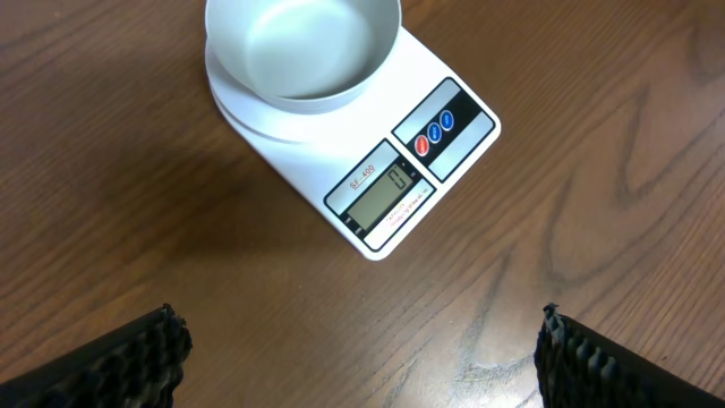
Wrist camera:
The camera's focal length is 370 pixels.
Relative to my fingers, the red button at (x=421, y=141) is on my right.
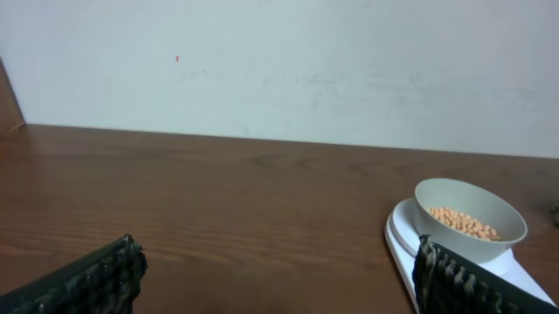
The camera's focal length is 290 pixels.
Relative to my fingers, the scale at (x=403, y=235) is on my right.
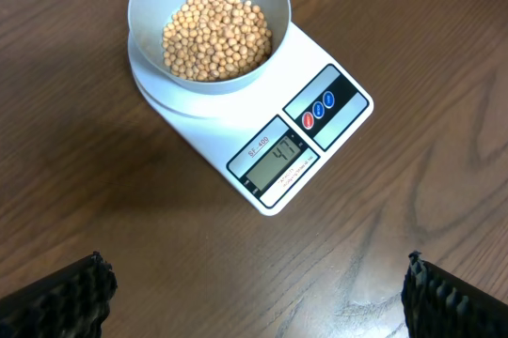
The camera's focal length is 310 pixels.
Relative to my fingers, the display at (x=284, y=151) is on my right.
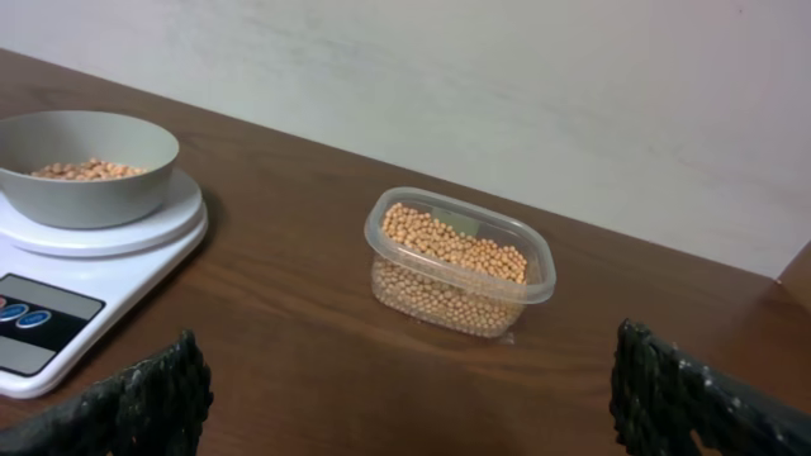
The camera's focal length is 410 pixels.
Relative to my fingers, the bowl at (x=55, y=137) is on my left.
